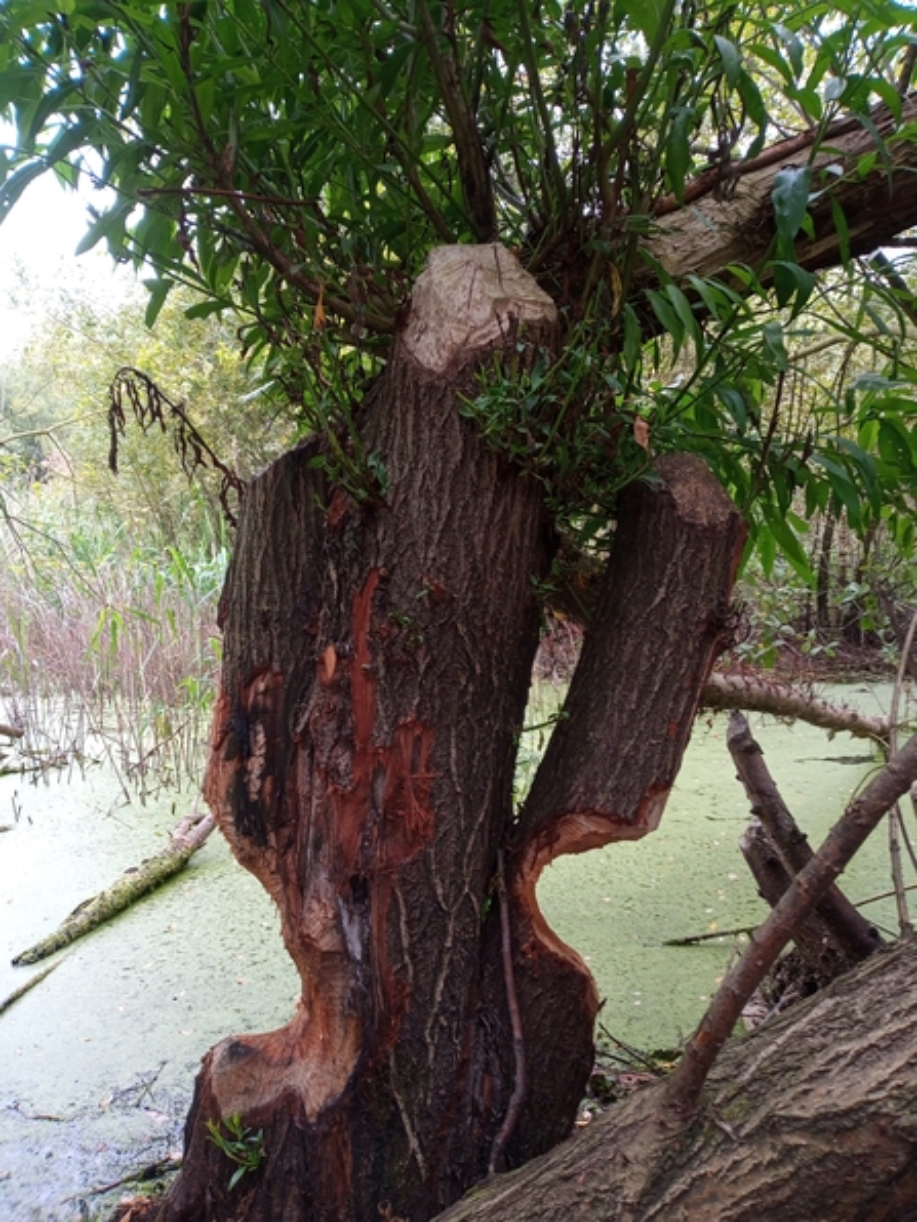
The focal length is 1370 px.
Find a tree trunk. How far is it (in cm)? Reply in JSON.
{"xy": [433, 780], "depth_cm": 163.2}
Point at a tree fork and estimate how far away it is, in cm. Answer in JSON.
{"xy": [616, 751], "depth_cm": 161.7}
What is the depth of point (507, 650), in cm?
167.2
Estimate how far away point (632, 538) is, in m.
1.676
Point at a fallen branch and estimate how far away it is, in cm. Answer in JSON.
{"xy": [124, 888], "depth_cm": 304.7}
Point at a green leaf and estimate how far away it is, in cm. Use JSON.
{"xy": [680, 150], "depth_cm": 144.9}
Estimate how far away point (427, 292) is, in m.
1.600
